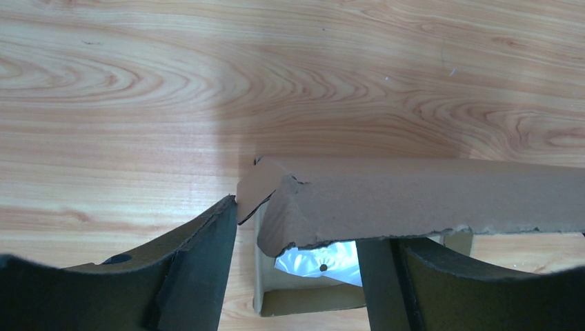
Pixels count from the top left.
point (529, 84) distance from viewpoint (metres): 0.287
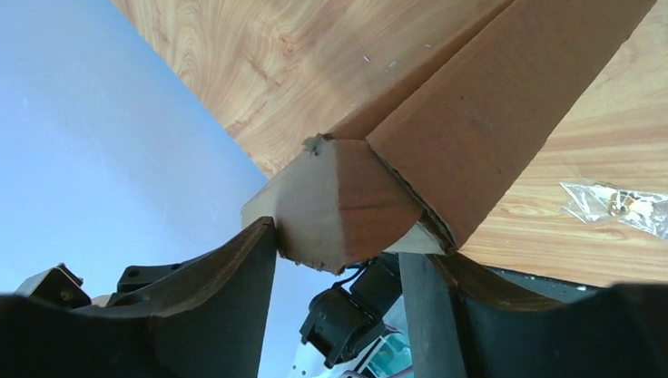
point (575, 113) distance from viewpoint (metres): 0.192
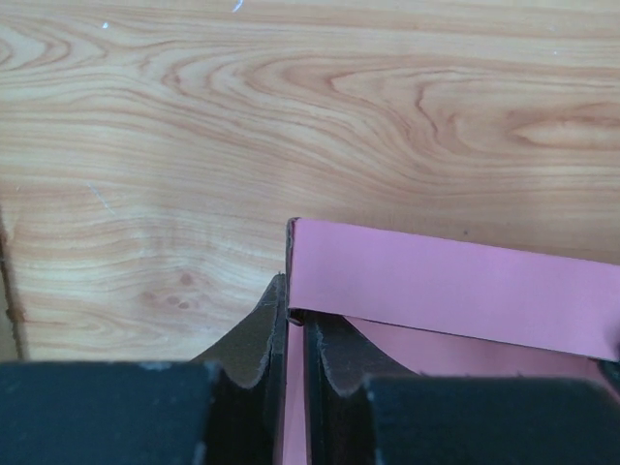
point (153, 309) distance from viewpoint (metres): 0.183
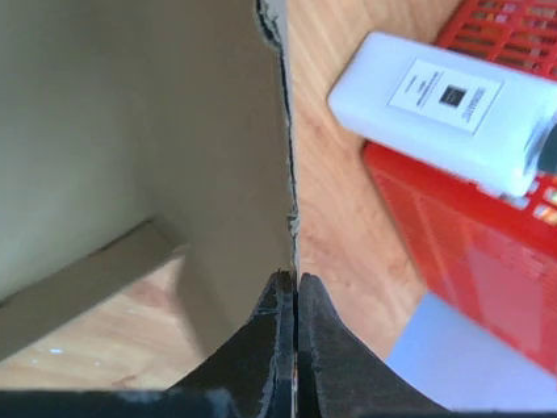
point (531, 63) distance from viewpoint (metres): 0.475
